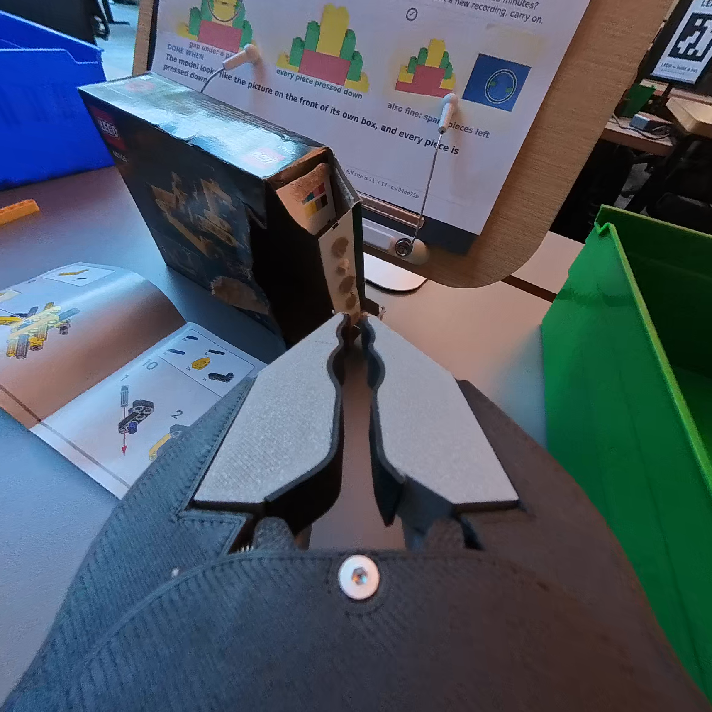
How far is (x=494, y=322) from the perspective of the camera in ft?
0.97

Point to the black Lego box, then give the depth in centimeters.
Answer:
(201,191), 17.5 centimeters

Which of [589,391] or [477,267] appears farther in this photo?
[477,267]

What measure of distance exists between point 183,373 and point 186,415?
0.03 meters

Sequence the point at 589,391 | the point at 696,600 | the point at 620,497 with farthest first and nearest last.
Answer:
the point at 589,391 → the point at 620,497 → the point at 696,600

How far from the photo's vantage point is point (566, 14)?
0.576 ft

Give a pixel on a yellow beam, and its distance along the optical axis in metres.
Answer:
(0,216), 0.274 metres

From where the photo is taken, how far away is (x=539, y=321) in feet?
1.00

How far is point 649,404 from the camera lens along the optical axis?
128 millimetres

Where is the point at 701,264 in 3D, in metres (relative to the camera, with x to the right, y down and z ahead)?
(0.249, -0.066, 0.237)

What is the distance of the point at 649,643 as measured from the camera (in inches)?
1.87

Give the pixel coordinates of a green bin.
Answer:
(649, 381)

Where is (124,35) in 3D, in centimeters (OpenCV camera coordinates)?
(-273.2, -380.0, 387.0)

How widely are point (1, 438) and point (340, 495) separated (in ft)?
0.56

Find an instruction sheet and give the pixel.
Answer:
[391,57]

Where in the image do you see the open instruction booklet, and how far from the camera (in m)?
[89, 359], 0.193 m

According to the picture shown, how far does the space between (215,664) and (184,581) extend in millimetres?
12

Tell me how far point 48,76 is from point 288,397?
0.41 metres

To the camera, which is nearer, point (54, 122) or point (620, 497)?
point (620, 497)

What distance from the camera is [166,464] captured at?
2.83 inches

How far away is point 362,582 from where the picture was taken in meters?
0.05

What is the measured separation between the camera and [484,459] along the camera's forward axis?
7.3 cm
